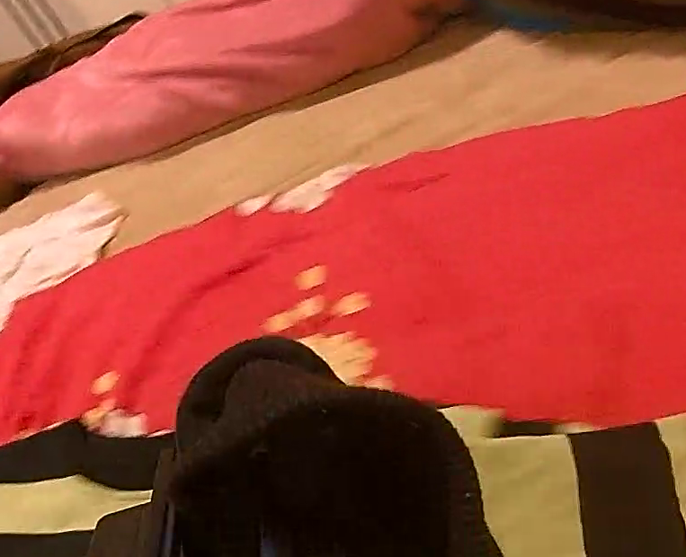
How far away from the viewer does the point at (314, 509) sit?
9.3 cm.

What's the length of the vector from the point at (293, 313) to the point at (39, 331)?
26.4 cm.

The point at (39, 331) or the point at (204, 210), farther from camera?
The point at (204, 210).

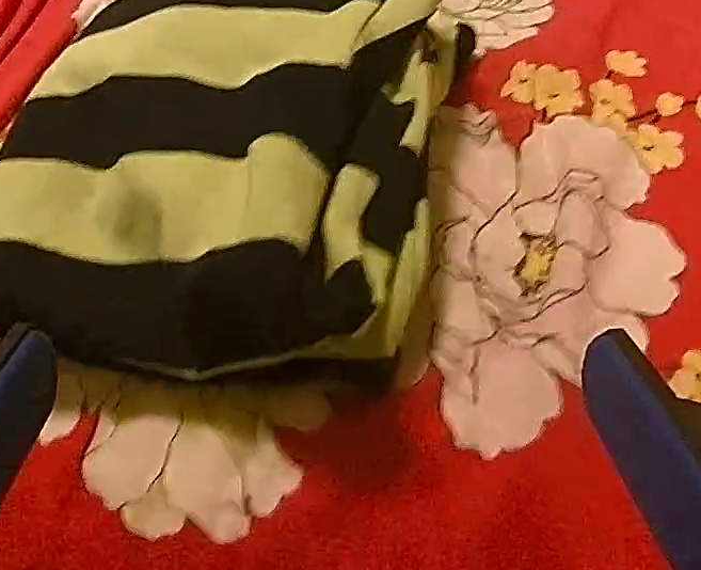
How far away from the viewer does the point at (124, 316) sit?
22.7 cm.

What's the length of the vector from the point at (124, 316) to the point at (589, 198)?
19.2 cm.

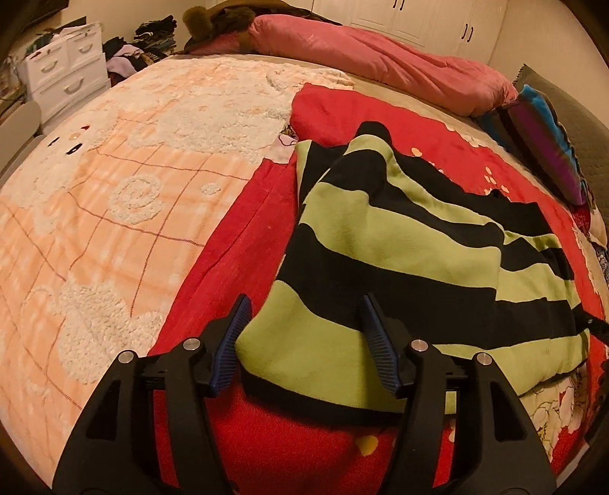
How far away from the viewer does the point at (165, 374) sit?
5.5 cm.

What's the length of the vector from the point at (358, 322) to the point at (362, 348)?
1.3 cm.

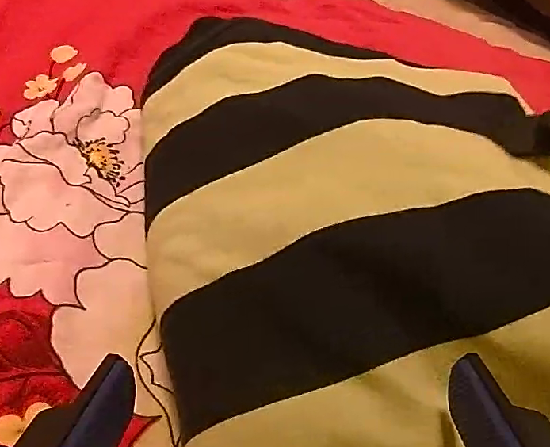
How far away from the viewer does the point at (452, 303) sit?
12.5 cm.

What's the length of the vector from the point at (371, 113) to the point at (511, 372)?
10.5 cm.

